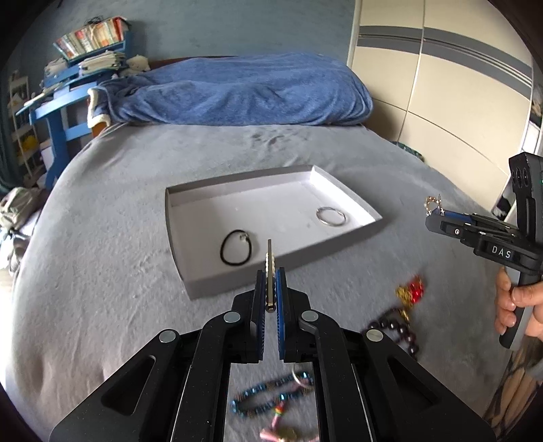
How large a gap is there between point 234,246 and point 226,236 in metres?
0.019

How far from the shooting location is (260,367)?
160 millimetres

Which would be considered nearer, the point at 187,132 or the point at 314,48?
the point at 187,132

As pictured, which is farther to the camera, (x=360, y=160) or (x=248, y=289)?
(x=360, y=160)

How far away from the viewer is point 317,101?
0.840m

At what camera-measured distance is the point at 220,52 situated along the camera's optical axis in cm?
116.7

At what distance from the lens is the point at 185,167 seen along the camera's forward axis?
43.3 cm

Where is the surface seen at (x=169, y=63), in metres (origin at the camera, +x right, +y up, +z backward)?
(-0.748, 1.172, -1.045)

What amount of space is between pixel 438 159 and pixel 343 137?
847 millimetres

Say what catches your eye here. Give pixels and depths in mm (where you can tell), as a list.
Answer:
- slim gold hair clip (270,272)
- black cord bracelet (235,247)
- white tray (190,204): 329 mm
- silver ring (330,216)

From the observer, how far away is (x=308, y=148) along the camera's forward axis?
60.2cm

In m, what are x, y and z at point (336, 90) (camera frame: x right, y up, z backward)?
(0.314, 0.646, -0.827)

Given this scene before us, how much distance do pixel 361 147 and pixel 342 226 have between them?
541 mm

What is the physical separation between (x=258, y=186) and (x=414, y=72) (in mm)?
1591

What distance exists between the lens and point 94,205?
0.962 ft

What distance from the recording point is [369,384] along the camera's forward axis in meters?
0.045

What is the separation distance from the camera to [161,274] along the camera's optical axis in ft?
0.733

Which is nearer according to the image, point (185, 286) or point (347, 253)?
point (185, 286)
